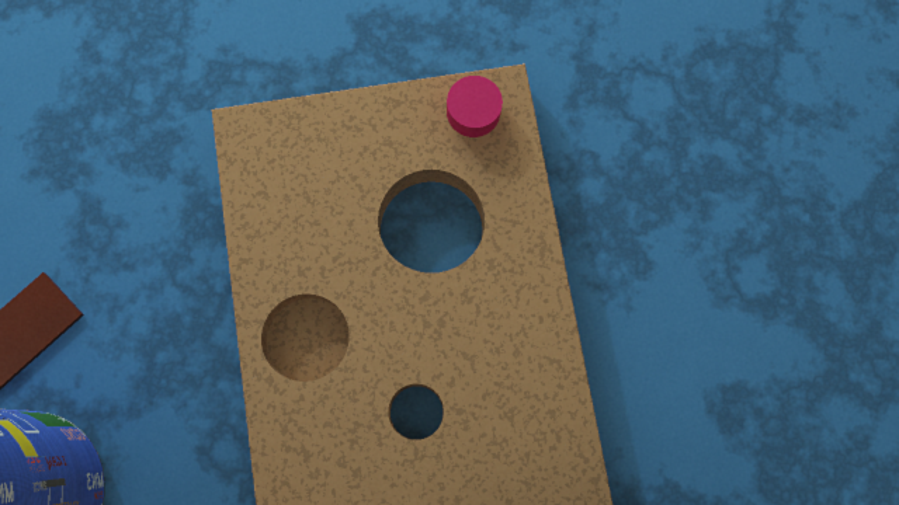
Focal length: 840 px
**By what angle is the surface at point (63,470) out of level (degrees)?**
90

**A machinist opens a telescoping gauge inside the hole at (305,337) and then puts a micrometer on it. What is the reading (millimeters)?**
40

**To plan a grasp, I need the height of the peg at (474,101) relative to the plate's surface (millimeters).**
13

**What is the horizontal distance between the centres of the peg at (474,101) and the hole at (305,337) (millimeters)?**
135

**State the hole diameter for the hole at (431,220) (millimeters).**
51

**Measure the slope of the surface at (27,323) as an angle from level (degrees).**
0

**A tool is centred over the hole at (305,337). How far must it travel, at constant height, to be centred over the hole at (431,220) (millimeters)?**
80

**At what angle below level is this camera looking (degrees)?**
78

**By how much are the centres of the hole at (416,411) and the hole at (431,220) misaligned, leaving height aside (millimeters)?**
90

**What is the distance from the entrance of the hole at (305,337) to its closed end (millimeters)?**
13

